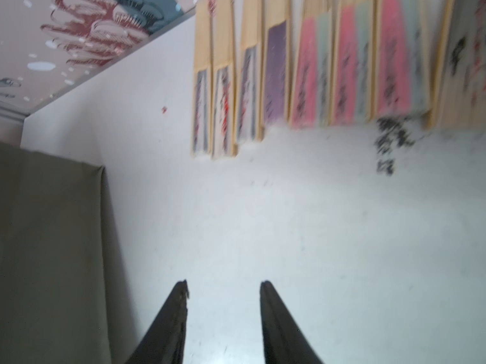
remaining gripper advance to the fabric near (11,280)	8.7 cm
L/R of the fabric near (11,280) w.r.t. gripper	left
